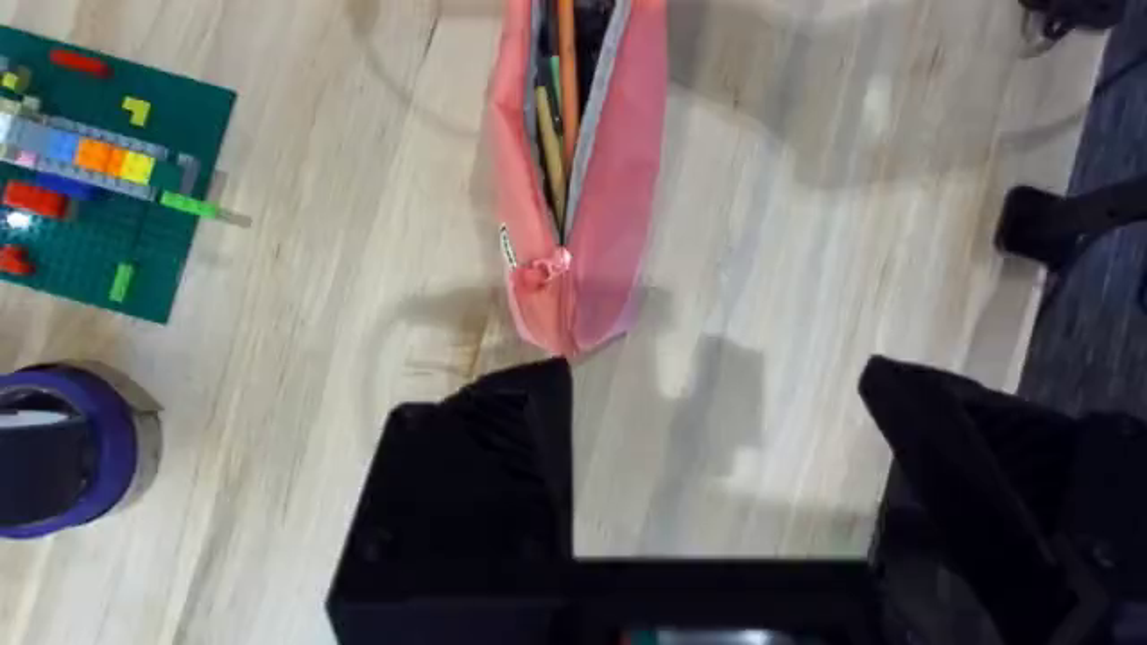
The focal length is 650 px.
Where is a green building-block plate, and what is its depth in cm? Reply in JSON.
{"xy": [176, 122], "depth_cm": 42.9}
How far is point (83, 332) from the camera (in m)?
0.426
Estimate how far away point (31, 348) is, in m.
0.425
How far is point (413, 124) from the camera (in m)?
0.437
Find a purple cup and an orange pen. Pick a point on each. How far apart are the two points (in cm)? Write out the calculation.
Purple cup: at (63, 450), depth: about 34.5 cm
Orange pen: at (565, 56), depth: about 38.2 cm
Offset in the image plane: about 34.7 cm
Depth offset = 38.2 - 34.5 = 3.7 cm
Total distance = sqrt(offset in the image plane^2 + depth offset^2) = sqrt(34.7^2 + 3.7^2) = 34.9 cm
